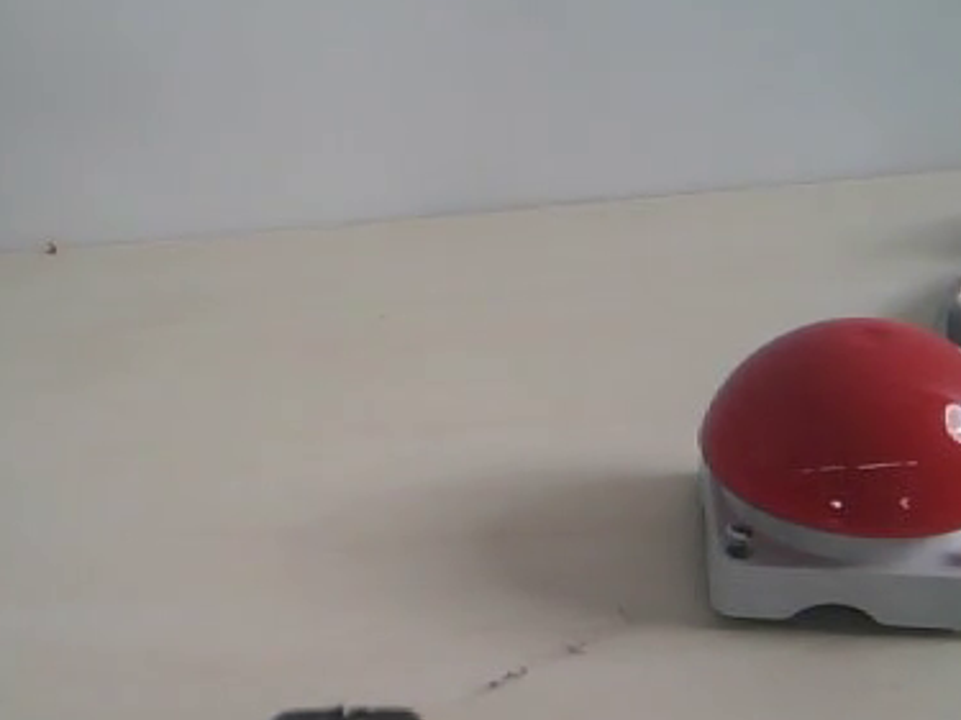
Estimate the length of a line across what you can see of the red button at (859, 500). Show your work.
True size ≈ 8.6 cm
Opposite edges: (854, 610), (868, 319)
Size in pixels = √((868 - 854)² + (610 - 319)²) = 291 px
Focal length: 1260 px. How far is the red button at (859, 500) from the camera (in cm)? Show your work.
Depth = focal length · true size / size in pixels = 1260 · 8.6 / 291 = 37.2 cm
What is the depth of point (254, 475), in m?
0.493
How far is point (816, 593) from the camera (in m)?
0.370
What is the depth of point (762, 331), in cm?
53.6
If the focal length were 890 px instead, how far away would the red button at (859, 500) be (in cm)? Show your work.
Depth = focal length · true size / size in pixels = 890 · 8.6 / 291 = 26.3 cm
